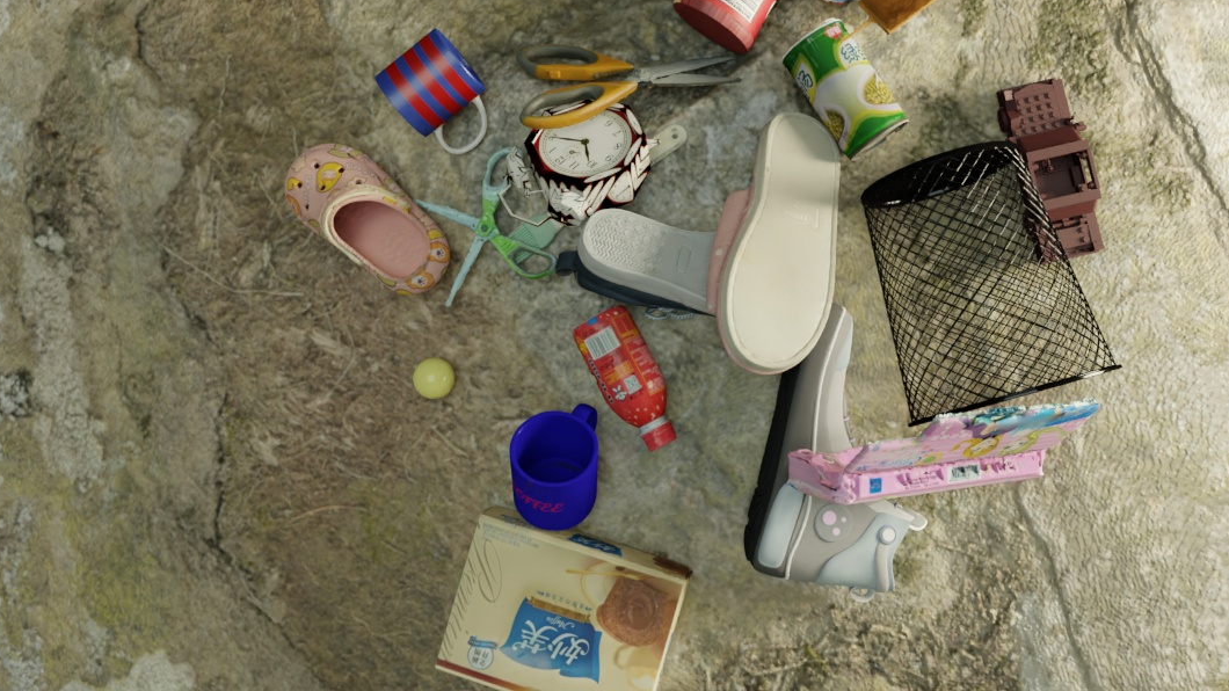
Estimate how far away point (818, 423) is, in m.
0.934
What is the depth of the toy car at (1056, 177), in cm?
98.4
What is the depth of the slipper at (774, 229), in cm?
97.0
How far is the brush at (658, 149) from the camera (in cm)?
105.0
